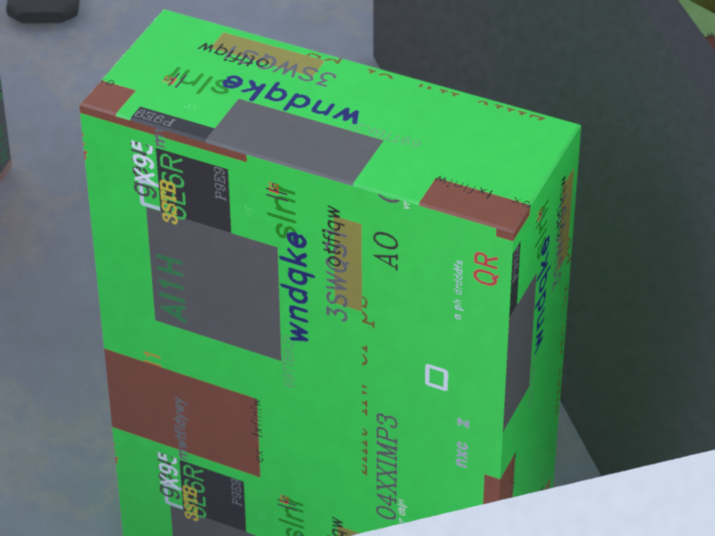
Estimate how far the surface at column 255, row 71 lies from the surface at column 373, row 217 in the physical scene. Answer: Approx. 71mm.
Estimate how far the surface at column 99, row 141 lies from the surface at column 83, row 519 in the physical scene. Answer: Approx. 196mm.
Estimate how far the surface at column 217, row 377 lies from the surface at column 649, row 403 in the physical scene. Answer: Approx. 156mm.
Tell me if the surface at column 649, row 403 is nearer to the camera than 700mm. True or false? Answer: False.
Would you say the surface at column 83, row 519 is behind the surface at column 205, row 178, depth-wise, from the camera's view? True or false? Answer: True.
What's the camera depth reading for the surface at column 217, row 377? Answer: Approx. 817mm.
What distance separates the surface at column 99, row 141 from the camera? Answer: Approx. 768mm.
